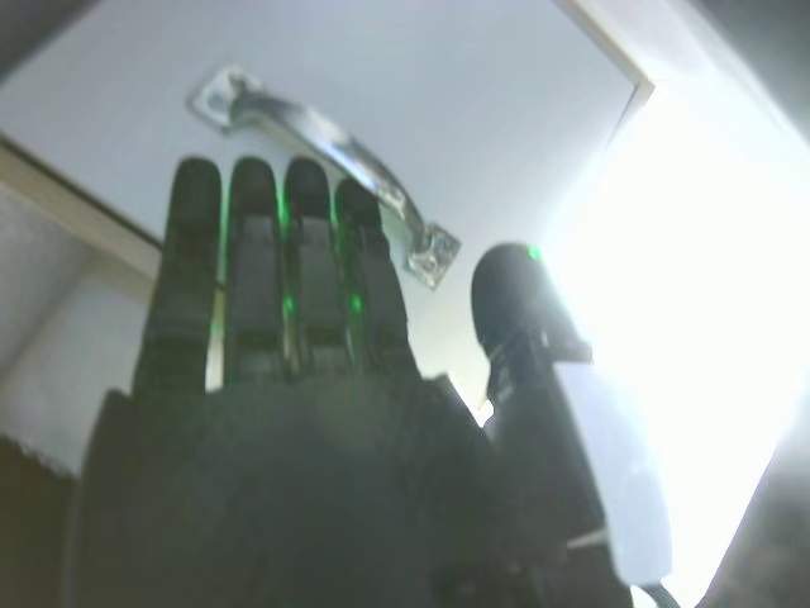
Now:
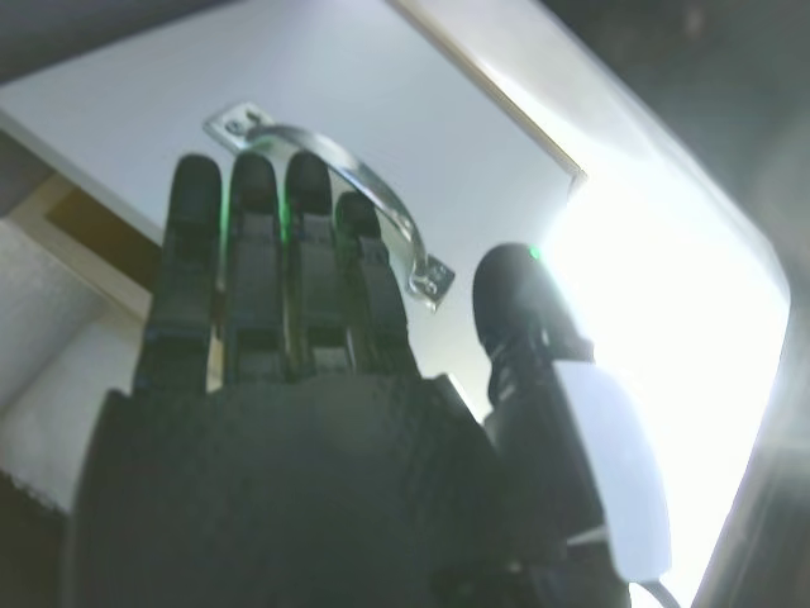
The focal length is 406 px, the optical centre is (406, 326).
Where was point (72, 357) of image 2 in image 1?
[70, 314]
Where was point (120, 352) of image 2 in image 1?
[122, 308]
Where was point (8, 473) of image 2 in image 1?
[14, 438]
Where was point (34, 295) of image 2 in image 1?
[13, 245]
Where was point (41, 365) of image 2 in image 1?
[36, 323]
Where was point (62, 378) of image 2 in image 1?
[61, 336]
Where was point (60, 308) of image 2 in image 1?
[47, 259]
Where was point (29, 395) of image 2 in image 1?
[28, 356]
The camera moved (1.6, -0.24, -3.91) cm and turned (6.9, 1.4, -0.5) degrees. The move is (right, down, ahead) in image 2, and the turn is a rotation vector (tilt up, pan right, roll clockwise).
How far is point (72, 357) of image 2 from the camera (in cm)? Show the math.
In image 1: (70, 314)
Lens distortion: too large to triangulate
Depth ~ 36.9 cm
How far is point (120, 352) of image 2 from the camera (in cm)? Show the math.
In image 1: (122, 308)
Lens distortion: too large to triangulate
Depth ~ 38.6 cm
